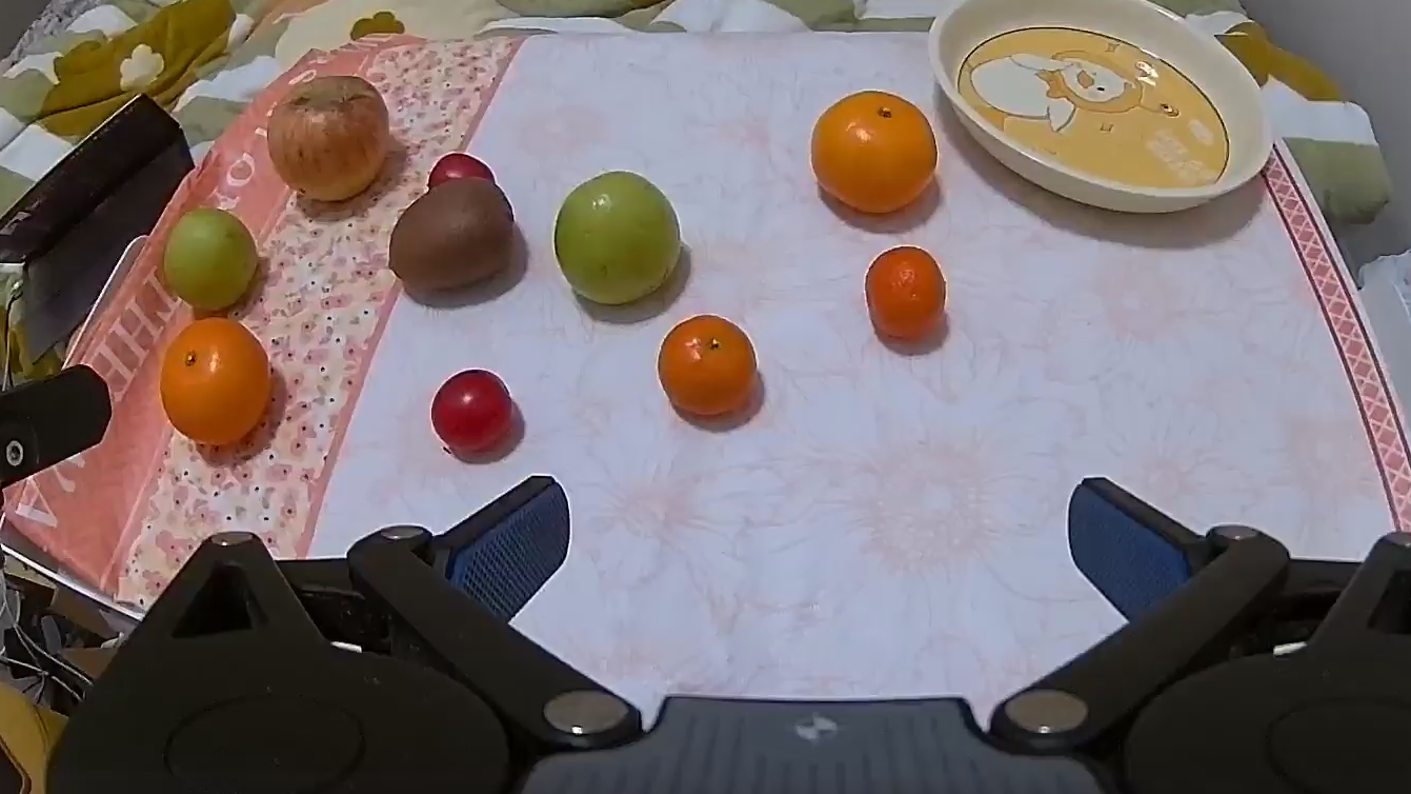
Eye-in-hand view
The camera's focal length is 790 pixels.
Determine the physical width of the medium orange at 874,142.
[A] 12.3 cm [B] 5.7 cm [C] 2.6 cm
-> B
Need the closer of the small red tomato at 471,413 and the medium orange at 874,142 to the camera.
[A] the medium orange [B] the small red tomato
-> B
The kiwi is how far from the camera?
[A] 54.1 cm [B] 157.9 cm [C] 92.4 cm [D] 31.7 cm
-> D
